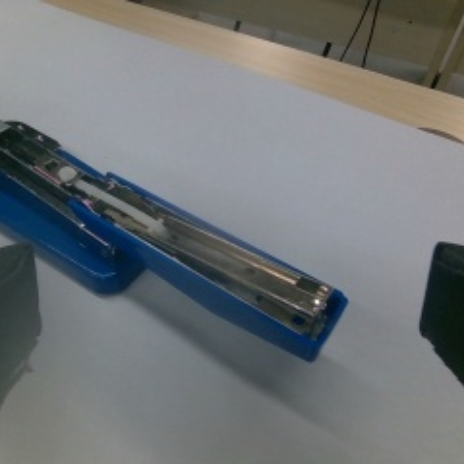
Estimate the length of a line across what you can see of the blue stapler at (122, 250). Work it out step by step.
Real size ≈ 4.7 cm
Edge pixels: (100, 292), (152, 195)
Size in pixels = √((152 − 100)² + (292 − 195)²) = 110 px
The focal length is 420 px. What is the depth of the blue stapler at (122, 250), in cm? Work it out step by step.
Distance from the camera = focal length × real size ÷ size in pixels = 420 × 4.7 ÷ 110 = 17.9 cm
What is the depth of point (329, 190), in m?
0.227
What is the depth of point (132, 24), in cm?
43.0
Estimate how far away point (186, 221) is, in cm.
16.4
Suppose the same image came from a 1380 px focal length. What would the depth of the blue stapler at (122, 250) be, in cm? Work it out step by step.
Distance from the camera = focal length × real size ÷ size in pixels = 1380 × 4.7 ÷ 110 = 59.0 cm
